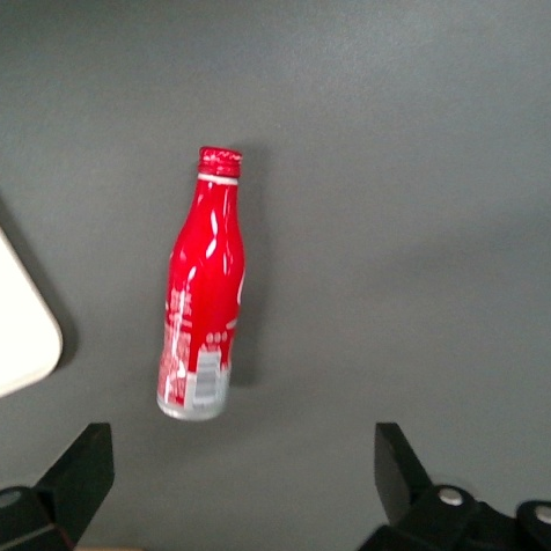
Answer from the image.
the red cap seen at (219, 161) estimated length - 25 millimetres
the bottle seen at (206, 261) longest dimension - 183 millimetres
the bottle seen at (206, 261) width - 48 millimetres
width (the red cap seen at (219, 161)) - 17 millimetres
